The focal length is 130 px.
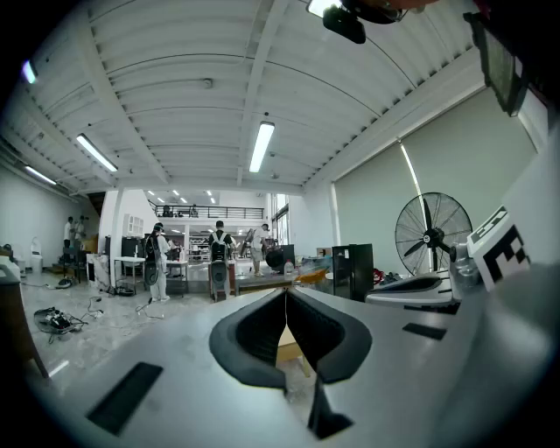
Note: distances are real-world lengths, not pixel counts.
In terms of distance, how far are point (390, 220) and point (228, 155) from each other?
297.3 cm

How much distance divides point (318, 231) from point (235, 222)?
3721 millimetres

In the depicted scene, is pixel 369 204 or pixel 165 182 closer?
pixel 369 204

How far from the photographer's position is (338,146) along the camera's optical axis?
207.3 cm

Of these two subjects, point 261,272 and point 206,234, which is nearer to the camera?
point 261,272

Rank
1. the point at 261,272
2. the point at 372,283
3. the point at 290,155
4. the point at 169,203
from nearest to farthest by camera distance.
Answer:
the point at 372,283 < the point at 290,155 < the point at 261,272 < the point at 169,203

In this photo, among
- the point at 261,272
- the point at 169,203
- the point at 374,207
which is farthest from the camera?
the point at 169,203

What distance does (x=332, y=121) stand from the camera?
1531 millimetres

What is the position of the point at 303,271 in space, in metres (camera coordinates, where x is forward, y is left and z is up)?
(2.665, -0.447, -1.024)

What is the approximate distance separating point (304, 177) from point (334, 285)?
8.516ft

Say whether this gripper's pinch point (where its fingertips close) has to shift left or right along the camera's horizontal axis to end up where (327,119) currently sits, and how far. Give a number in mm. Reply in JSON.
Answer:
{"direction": "right", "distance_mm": 632}

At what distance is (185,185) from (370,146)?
3831 mm

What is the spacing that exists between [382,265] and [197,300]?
3352mm

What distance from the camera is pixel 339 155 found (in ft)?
7.31

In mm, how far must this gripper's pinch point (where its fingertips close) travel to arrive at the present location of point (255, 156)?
2132

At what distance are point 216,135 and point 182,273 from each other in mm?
2892

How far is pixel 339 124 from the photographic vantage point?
1586mm

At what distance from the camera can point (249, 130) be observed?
1.69 m

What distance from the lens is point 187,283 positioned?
242.7 centimetres

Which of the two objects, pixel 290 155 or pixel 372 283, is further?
pixel 290 155

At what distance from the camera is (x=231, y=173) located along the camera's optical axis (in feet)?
9.27

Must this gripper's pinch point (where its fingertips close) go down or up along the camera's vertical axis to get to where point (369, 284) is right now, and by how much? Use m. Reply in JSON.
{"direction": "down", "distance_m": 0.717}

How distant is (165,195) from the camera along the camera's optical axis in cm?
462.2

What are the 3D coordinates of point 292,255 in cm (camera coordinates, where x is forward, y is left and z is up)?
(366.2, -30.3, -92.9)

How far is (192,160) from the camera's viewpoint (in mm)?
2153

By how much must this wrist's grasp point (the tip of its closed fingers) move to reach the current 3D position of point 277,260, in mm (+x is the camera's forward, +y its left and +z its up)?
(3475, 124, -981)

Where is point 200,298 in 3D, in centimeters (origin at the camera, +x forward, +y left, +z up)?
(212.9, 158.5, -147.9)
